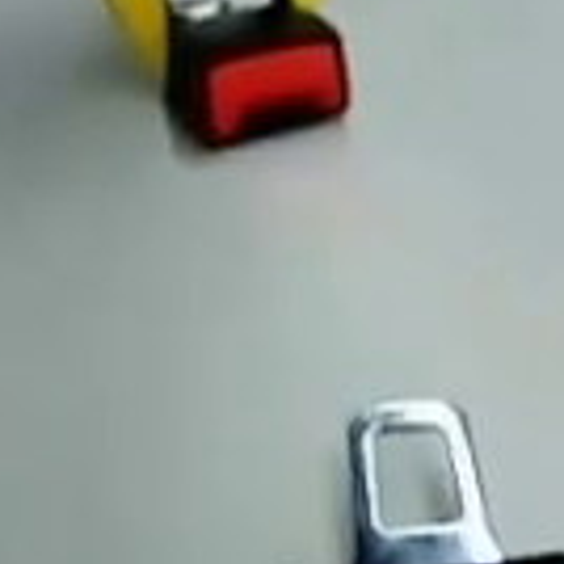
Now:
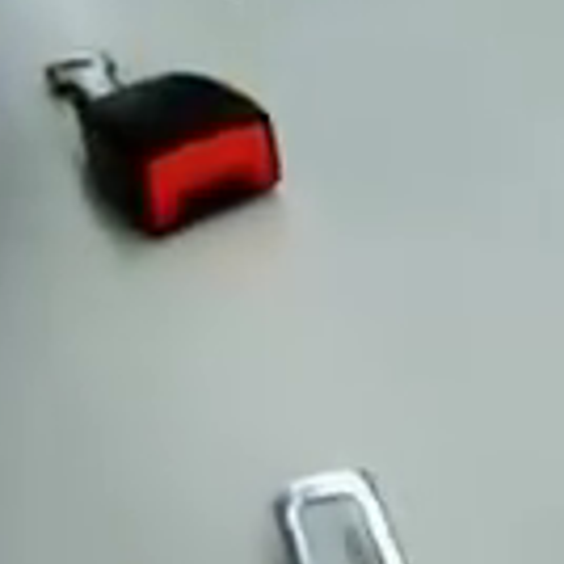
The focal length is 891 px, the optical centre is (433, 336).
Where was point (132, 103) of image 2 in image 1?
[227, 25]
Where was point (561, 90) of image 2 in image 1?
out of view
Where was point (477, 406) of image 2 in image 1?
[523, 313]
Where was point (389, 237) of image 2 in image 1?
[460, 160]
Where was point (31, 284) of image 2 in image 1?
[100, 187]
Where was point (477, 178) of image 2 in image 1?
[559, 115]
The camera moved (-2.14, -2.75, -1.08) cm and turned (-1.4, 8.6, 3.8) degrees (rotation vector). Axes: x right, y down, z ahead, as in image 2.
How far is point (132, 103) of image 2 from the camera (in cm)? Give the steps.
Same point in image 1: (227, 25)
Lens distortion: too large to triangulate
Depth ≈ 27.5 cm
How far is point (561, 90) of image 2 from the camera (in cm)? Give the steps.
Same point in image 1: out of view, so can't triangulate
Depth ≈ 34.8 cm
